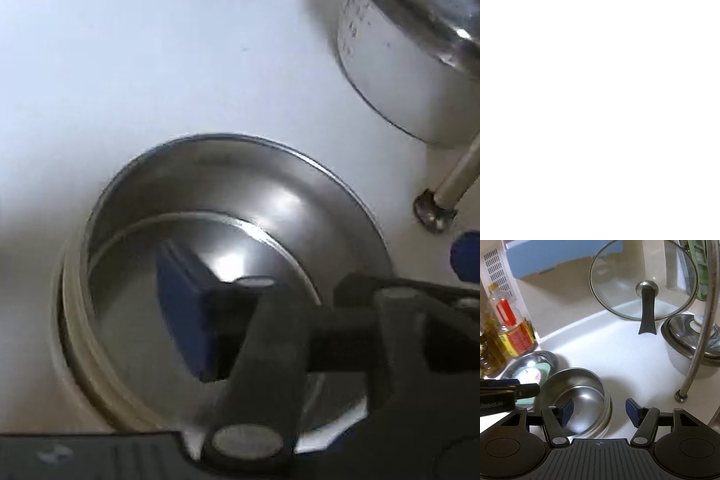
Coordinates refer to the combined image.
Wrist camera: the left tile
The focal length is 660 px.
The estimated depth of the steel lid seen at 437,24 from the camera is 37cm.
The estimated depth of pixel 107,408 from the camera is 20cm.
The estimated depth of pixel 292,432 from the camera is 7cm.
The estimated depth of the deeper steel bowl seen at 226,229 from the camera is 28cm.
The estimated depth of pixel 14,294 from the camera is 28cm.
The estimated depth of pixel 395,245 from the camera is 39cm.
